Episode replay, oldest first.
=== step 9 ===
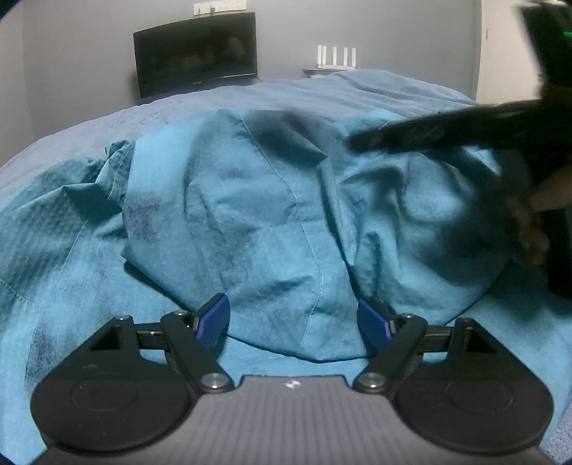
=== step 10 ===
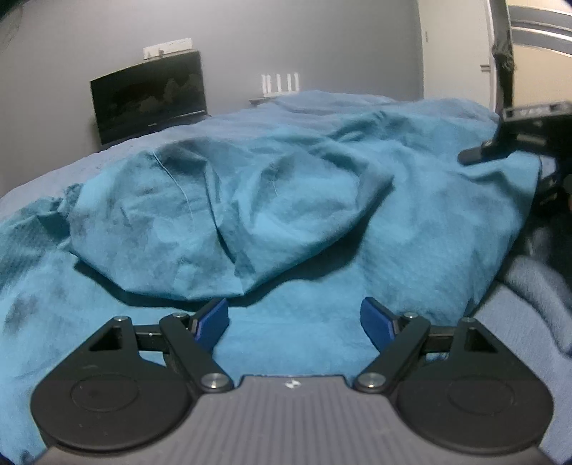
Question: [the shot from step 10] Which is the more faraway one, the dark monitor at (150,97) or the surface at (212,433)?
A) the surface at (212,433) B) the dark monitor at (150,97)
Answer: B) the dark monitor at (150,97)

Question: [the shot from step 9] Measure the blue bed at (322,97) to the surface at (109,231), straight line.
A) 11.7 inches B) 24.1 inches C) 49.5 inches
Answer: B) 24.1 inches

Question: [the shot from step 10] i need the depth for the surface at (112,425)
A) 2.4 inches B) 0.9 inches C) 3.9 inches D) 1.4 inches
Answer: D) 1.4 inches

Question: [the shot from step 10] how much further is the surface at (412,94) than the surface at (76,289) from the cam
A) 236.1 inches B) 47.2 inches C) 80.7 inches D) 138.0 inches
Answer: C) 80.7 inches

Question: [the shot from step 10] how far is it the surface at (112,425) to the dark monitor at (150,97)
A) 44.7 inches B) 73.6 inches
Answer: B) 73.6 inches

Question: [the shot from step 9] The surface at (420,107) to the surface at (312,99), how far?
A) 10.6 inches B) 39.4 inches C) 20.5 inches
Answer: A) 10.6 inches

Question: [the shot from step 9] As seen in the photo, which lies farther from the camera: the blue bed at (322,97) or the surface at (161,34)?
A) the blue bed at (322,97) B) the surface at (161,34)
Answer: B) the surface at (161,34)

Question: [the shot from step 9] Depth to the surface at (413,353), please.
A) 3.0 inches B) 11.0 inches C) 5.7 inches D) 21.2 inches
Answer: A) 3.0 inches

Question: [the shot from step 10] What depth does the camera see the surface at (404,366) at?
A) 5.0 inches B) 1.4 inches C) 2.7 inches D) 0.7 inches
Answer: C) 2.7 inches

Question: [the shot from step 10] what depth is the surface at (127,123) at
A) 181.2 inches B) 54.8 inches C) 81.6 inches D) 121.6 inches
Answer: B) 54.8 inches

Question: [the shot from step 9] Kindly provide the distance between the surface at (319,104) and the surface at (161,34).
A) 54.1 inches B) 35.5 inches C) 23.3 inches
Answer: A) 54.1 inches

